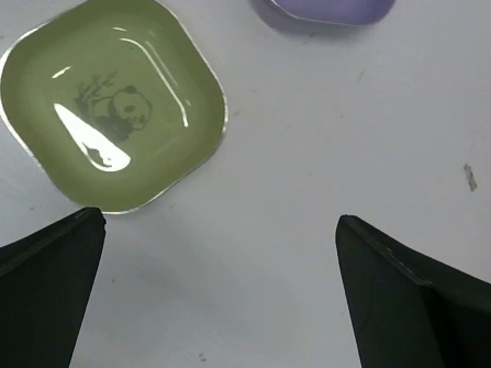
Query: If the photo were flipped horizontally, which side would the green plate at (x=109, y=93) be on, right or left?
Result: Right
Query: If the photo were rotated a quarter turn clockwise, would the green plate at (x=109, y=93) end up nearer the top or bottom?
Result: Top
